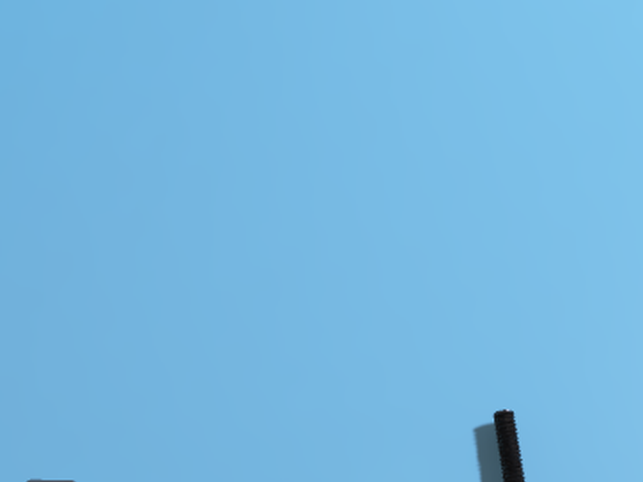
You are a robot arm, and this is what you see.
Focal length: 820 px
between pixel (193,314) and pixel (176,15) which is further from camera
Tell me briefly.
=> Farther: pixel (176,15)
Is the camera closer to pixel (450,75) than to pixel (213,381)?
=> No
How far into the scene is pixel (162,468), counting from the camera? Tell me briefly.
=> Roughly 9.4 inches.
